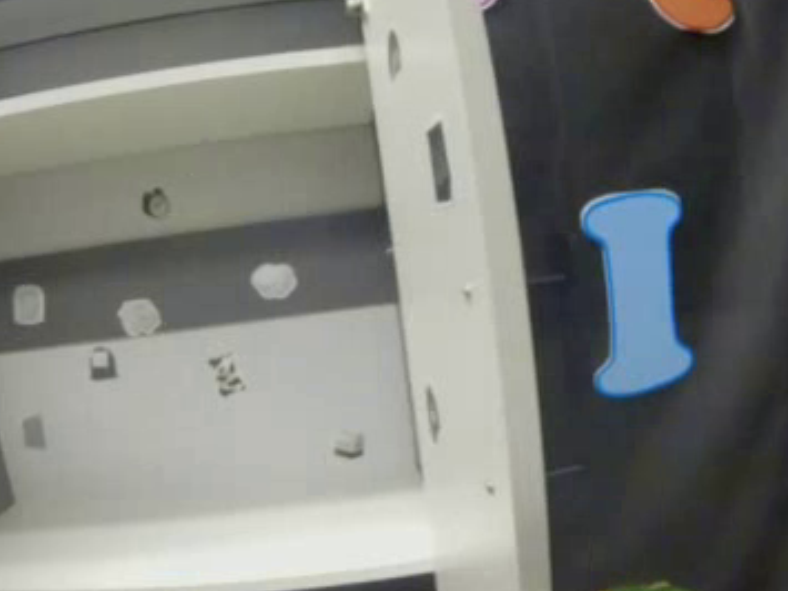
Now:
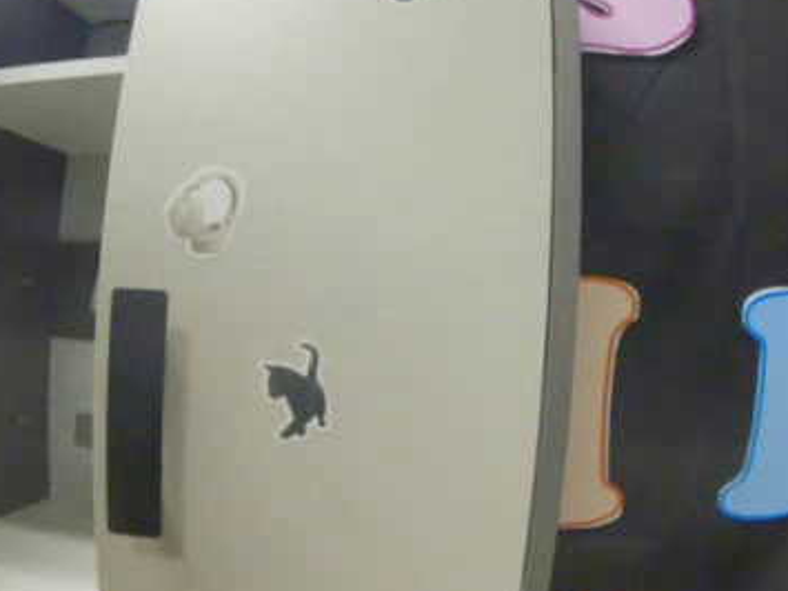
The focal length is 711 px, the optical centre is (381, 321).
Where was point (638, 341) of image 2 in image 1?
hidden
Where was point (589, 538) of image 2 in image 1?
hidden
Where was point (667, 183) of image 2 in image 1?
hidden
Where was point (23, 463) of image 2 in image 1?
out of view
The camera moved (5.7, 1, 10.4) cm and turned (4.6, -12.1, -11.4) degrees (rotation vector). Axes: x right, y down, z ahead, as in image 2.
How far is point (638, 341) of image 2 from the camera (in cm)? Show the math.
Same point in image 1: hidden, so can't triangulate
Depth by eye ≈ 74.5 cm
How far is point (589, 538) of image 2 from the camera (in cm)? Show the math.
Same point in image 1: hidden, so can't triangulate
Depth by eye ≈ 76.5 cm
